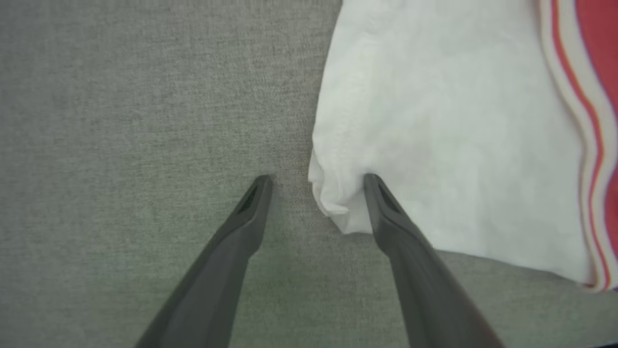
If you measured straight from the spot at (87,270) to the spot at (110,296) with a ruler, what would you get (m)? 0.016 metres
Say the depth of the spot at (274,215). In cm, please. 9.8 centimetres
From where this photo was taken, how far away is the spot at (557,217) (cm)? 9.6 centimetres
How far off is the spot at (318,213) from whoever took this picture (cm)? 9.8 centimetres
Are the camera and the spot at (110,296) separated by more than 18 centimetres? no
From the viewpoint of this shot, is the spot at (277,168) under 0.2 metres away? yes
